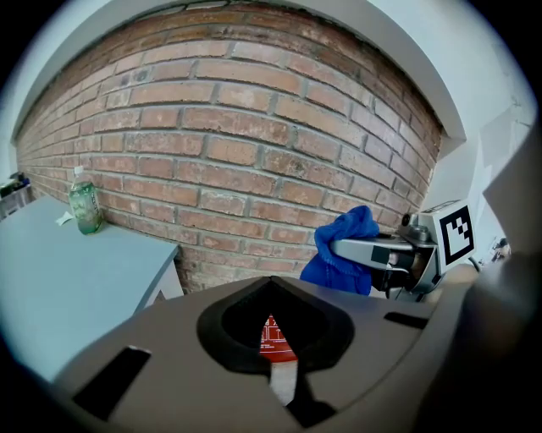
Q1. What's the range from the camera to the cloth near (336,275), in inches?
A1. About 5.7in.

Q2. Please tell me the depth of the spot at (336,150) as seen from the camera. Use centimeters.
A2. About 27.0cm.

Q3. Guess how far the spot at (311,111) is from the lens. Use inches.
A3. About 9.0in.

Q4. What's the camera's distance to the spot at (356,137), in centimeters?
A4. About 26.0cm.

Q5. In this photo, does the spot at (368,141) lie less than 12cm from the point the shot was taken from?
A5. No.

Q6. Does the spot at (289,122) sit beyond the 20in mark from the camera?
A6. No.

